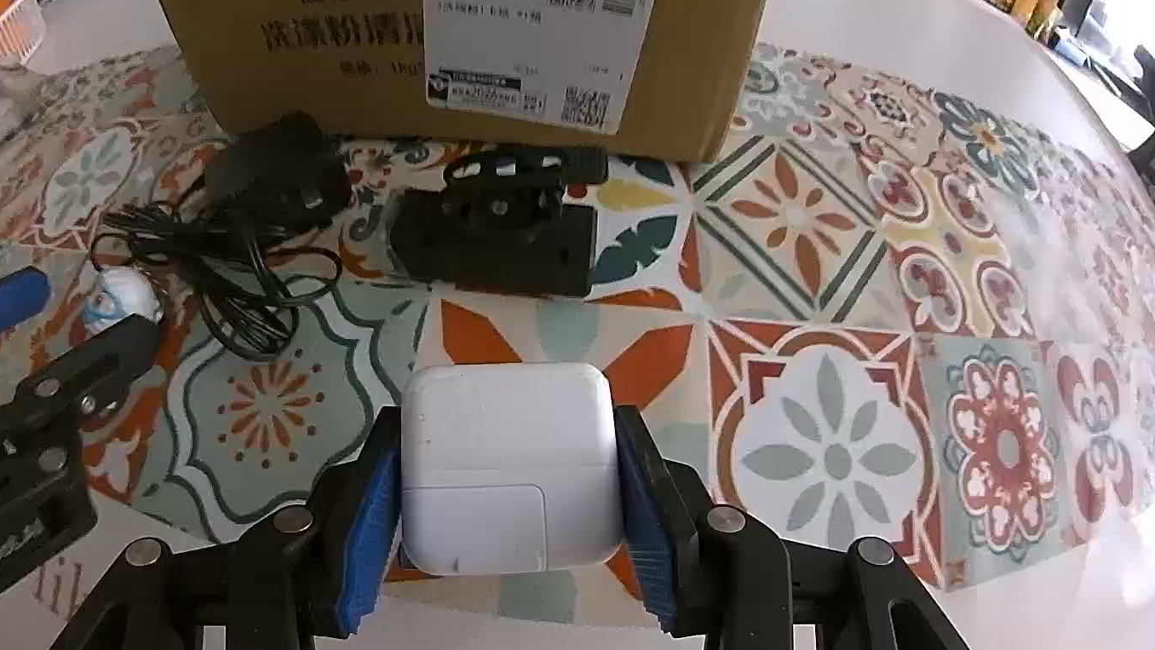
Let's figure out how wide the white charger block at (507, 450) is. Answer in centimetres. Just about 4.2 cm.
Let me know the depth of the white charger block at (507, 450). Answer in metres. Its depth is about 0.098 m.
